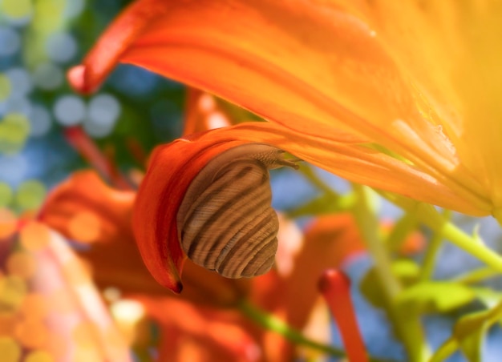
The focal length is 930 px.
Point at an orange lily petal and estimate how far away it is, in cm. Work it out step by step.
Location: (120, 243)
Opposite edges: (50, 193), (226, 306)
Span in pixels = sqrt((226 - 50)^2 + (306 - 193)^2) = 209 px
Real span ≈ 4.4 cm
Depth = focal length * real span / span in pixels = 930 * 4.4 / 209 = 19.6 cm
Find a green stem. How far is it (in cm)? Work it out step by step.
Location: (285, 329)
Opposite edges: (238, 306), (342, 356)
Span in pixels = sqrt((342 - 238)^2 + (356 - 306)^2) = 115 px
Real span ≈ 2.4 cm
Depth = focal length * real span / span in pixels = 930 * 2.4 / 115 = 19.4 cm
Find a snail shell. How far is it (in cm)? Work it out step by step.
Location: (232, 212)
Opposite edges: (218, 271), (250, 143)
Span in pixels = sqrt((250 - 218)^2 + (271 - 143)^2) = 132 px
Real span ≈ 2.1 cm
Depth = focal length * real span / span in pixels = 930 * 2.1 / 132 = 14.8 cm
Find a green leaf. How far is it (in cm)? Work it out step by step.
Location: (436, 296)
Opposite edges: (396, 298), (475, 295)
Span in pixels = sqrt((475 - 396)^2 + (298 - 295)^2) = 79 px
Real span ≈ 1.5 cm
Depth = focal length * real span / span in pixels = 930 * 1.5 / 79 = 17.7 cm
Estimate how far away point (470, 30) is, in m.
0.123
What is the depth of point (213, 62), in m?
0.125
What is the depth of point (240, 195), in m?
0.148
